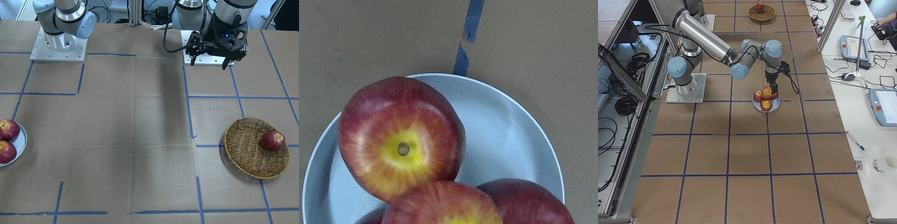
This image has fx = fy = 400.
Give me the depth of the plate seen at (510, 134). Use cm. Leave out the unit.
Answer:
29.0
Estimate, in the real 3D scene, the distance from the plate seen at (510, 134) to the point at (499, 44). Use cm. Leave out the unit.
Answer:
6.4
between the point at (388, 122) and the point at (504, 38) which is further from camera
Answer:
point at (504, 38)
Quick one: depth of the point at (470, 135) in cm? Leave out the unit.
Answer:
29.0
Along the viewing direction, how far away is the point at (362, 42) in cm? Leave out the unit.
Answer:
28.1
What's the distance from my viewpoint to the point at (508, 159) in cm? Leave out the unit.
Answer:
29.3
